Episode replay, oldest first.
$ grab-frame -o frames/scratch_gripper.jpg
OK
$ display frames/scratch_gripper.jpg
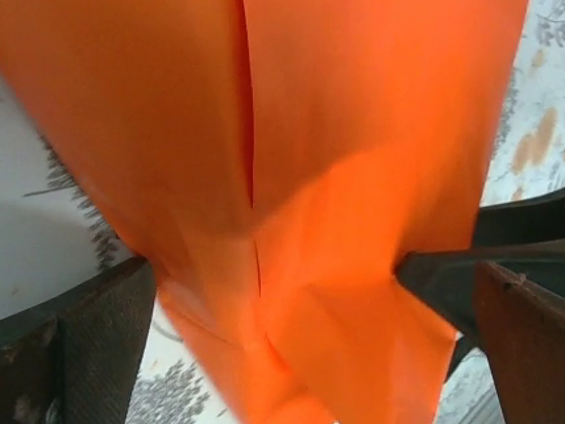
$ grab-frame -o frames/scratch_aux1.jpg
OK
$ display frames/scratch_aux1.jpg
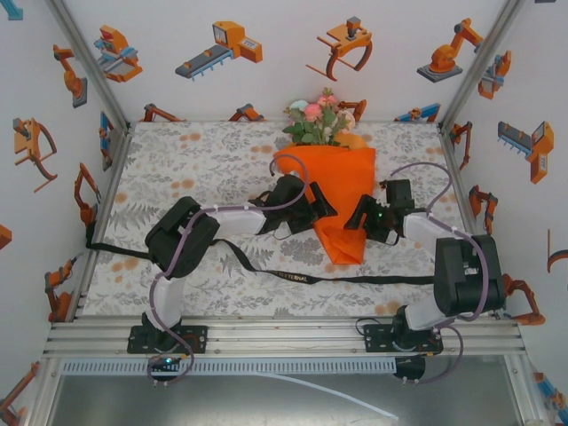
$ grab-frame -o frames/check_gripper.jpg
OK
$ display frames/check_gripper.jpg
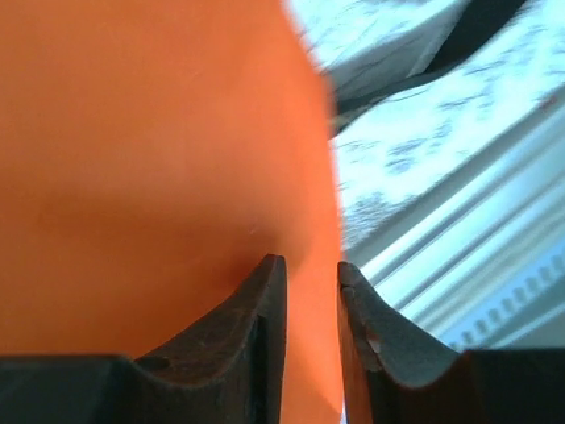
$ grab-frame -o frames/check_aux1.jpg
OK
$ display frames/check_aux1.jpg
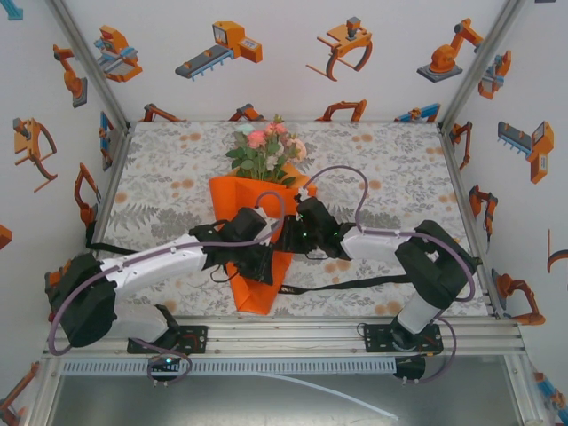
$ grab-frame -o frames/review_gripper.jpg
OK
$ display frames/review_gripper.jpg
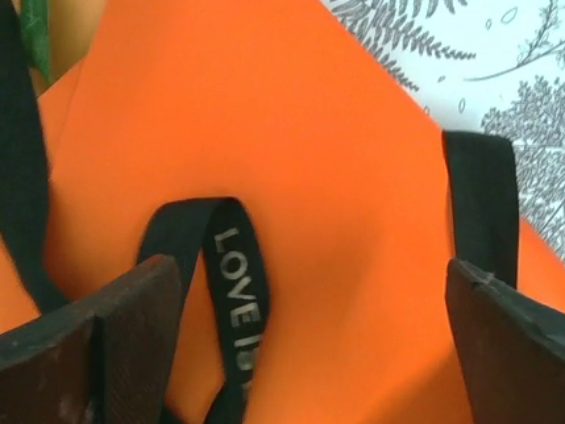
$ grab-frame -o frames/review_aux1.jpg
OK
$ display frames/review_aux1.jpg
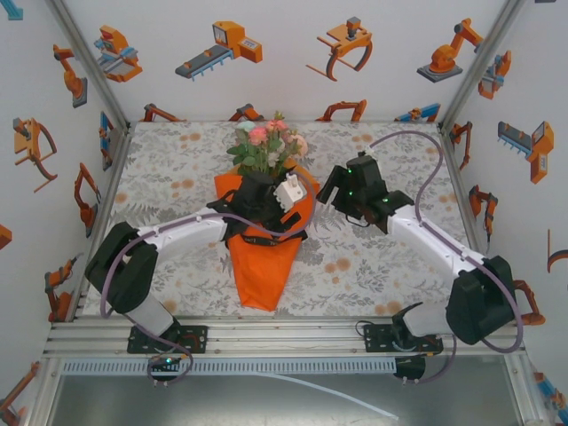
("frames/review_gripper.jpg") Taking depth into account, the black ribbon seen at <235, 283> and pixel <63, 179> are 0.081 m apart.
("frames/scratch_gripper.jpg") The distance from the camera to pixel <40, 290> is 0.134 m.
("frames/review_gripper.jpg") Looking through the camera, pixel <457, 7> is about 0.223 m away.
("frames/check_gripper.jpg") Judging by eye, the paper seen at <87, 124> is 0.164 m from the camera.
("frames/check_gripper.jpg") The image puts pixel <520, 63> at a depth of 0.234 m.
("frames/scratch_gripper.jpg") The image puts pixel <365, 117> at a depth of 0.165 m.
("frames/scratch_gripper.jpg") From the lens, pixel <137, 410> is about 0.171 m away.
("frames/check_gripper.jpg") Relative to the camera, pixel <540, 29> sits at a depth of 0.229 m.
